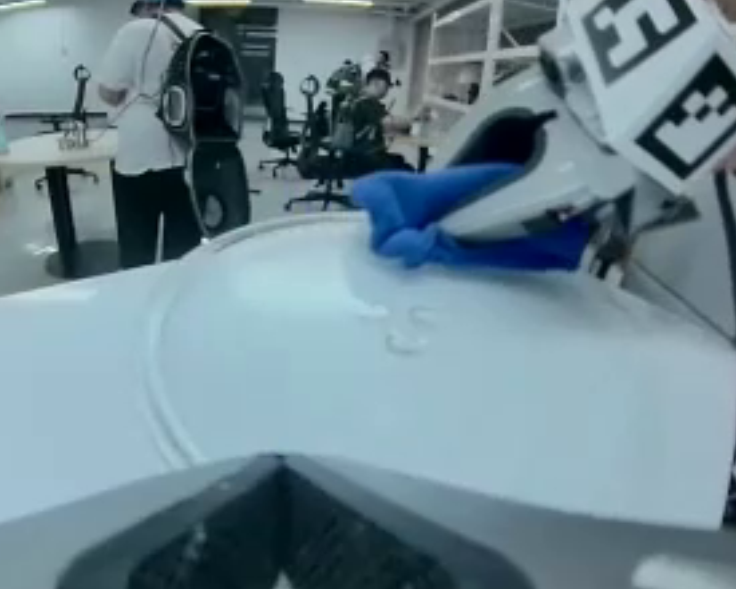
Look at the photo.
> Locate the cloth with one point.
(421, 215)
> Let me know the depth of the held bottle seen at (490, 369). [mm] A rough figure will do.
This photo doesn't show any held bottle.
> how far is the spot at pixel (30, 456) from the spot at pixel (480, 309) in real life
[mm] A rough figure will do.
I'd say 223mm.
